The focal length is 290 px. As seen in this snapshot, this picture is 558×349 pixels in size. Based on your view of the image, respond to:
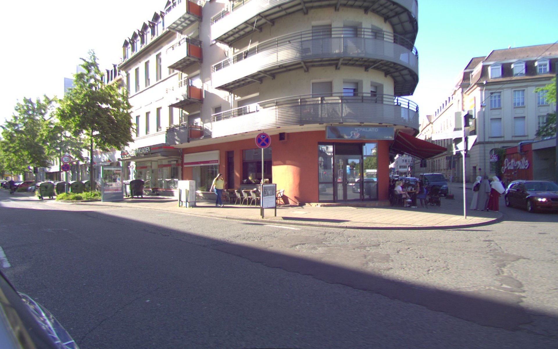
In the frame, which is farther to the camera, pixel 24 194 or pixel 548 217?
pixel 24 194

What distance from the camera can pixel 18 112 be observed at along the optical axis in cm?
3960

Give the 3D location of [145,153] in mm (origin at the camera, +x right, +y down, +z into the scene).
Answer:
(-10705, -1650, 24024)

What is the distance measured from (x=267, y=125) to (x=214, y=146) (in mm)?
6046

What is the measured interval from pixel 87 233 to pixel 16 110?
143 feet

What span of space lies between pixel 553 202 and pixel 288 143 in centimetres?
1173

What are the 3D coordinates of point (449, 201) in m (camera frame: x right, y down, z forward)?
(12.17, 1.87, 20.15)

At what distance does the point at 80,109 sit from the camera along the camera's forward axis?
71.0 feet

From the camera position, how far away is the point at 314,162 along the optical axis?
47.5ft

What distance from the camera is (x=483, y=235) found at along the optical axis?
26.7ft

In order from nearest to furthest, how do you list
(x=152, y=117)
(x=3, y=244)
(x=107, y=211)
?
(x=3, y=244) < (x=107, y=211) < (x=152, y=117)

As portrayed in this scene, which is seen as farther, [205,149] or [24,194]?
[24,194]

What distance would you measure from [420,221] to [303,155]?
6.21 metres

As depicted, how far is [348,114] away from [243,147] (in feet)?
22.8

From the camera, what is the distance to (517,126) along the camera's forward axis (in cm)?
4963

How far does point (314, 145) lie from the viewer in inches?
570

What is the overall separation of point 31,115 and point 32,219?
3548 cm

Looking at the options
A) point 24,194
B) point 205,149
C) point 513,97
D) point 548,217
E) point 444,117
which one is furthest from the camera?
point 444,117

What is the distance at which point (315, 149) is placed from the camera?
14.5 meters

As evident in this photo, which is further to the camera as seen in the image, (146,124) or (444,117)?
(444,117)

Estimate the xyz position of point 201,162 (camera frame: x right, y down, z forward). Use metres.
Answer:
(-5.15, -0.78, 20.42)

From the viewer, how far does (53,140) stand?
29080mm

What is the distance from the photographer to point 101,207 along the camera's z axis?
1931 cm
